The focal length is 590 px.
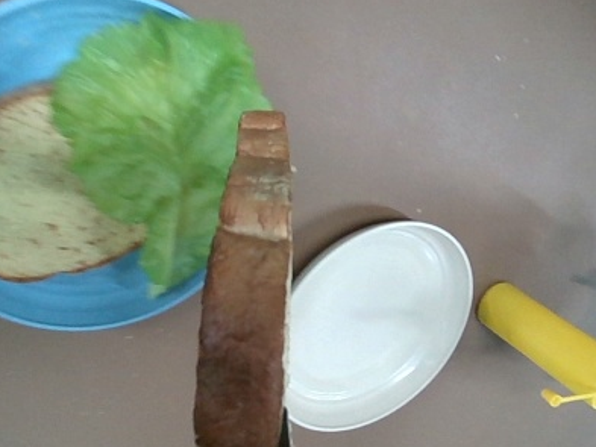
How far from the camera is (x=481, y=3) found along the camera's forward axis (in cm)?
43.9

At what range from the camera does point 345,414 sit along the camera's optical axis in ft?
1.78

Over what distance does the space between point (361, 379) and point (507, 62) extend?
30.5 centimetres

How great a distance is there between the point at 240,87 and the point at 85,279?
0.16 metres

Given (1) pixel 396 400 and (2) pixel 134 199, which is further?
(1) pixel 396 400

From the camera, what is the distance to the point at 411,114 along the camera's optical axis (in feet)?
1.48

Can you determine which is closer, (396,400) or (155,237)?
(155,237)

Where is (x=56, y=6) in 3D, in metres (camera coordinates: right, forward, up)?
(-0.121, 0.291, 0.109)

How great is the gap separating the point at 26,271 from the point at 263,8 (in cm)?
21.1

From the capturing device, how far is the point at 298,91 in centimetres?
39.6

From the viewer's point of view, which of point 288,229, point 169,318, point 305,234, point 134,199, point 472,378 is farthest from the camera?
point 472,378

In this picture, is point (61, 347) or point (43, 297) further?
point (61, 347)

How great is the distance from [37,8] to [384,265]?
12.81 inches

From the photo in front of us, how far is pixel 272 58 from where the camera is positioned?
14.84 inches

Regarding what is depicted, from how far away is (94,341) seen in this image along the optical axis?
39.9 cm

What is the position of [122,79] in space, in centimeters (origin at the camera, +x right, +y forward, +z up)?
(-8.6, 28.6, 7.1)

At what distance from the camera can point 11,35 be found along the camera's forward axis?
0.29 metres

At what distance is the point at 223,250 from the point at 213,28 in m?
0.20

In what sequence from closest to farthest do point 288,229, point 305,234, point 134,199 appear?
point 288,229 < point 134,199 < point 305,234

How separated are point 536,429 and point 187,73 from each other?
687 mm

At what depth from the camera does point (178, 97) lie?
0.30 meters

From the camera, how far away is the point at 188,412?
467mm

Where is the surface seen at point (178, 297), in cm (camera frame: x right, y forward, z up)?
(-8.0, 39.0, -4.9)
